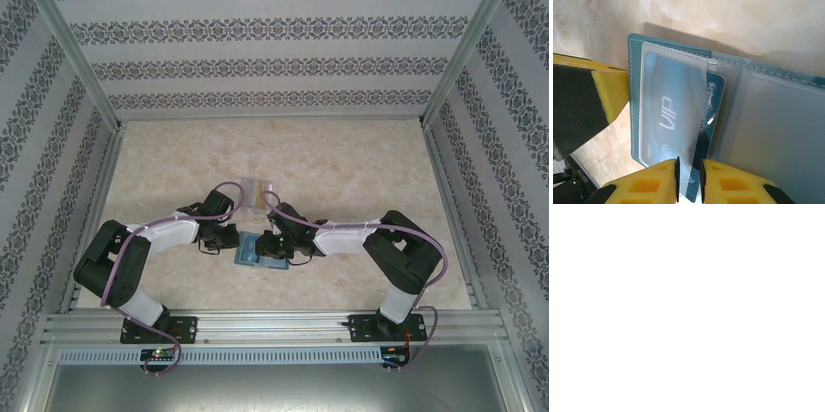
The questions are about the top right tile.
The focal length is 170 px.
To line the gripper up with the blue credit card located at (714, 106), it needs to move 1.1 cm right.
